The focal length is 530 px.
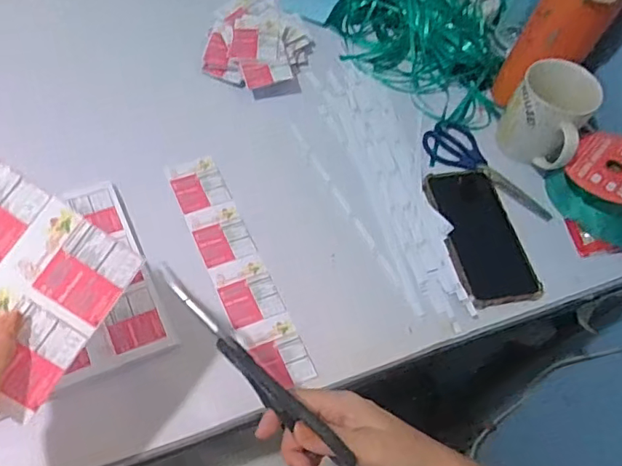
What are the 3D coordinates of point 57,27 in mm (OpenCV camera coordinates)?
(-350, -275, 730)

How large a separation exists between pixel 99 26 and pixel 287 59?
0.904 feet

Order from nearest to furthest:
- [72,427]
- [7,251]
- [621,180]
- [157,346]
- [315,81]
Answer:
[7,251], [72,427], [157,346], [621,180], [315,81]

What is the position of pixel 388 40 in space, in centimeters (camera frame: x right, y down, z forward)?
(9.9, -25.8, 79.1)

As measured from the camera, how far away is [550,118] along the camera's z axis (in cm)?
63.9

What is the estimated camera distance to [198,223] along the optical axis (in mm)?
581

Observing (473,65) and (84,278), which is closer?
(84,278)

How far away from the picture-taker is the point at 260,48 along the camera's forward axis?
703mm

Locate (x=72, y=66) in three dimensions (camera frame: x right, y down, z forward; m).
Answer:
(-0.316, -0.213, 0.696)

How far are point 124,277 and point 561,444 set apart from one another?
0.83m

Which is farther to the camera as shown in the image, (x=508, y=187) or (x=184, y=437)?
(x=508, y=187)

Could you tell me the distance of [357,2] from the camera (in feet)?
2.65

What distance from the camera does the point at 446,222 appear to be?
60.8cm

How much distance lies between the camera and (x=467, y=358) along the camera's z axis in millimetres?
971

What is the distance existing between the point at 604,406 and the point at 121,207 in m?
0.75

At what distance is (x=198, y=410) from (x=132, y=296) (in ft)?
0.42

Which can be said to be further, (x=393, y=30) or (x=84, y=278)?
(x=393, y=30)

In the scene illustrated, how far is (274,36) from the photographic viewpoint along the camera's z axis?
2.324 ft

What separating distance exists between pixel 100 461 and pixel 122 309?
143mm

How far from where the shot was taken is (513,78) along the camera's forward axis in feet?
2.36

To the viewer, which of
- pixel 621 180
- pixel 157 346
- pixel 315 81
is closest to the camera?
pixel 157 346

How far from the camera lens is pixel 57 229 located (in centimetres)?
34.4

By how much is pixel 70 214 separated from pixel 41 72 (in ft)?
1.37
